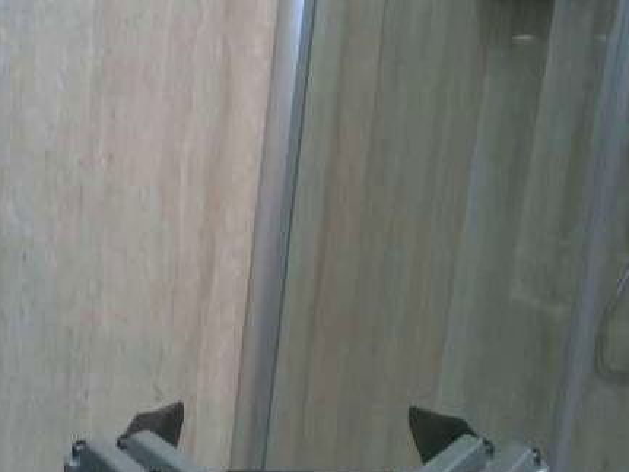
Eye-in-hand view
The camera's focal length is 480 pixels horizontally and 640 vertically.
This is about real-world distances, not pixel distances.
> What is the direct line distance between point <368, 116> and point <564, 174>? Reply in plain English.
A straight line from point <368, 116> to point <564, 174> would be 21.9 centimetres long.
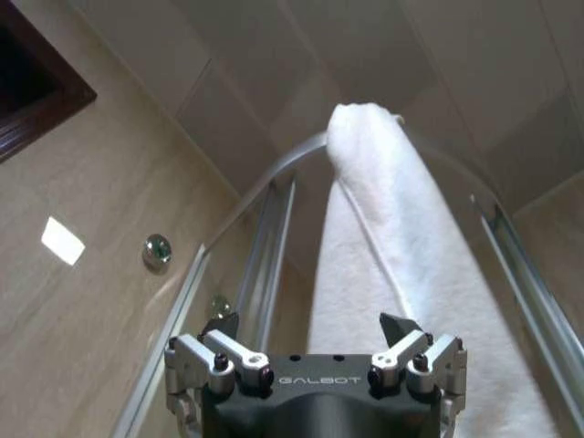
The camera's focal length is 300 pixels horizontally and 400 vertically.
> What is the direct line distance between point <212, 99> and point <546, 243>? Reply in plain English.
A straight line from point <212, 99> to point <546, 243> would be 132.6 centimetres long.
